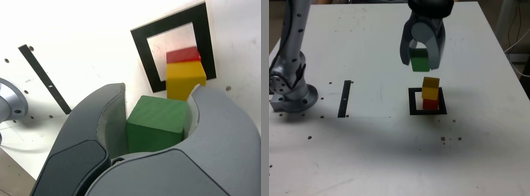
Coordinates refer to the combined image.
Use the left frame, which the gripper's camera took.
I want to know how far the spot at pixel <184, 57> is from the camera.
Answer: 0.217 metres.
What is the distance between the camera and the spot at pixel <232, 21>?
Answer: 0.215 metres.
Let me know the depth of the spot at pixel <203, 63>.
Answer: 0.249 metres.
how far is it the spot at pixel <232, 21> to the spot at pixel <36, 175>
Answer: 0.630 metres.
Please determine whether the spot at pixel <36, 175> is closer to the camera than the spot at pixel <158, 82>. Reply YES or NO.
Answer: NO.
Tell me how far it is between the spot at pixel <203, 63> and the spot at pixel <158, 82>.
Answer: 0.070 metres.
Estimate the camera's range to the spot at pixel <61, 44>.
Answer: 0.268 metres.
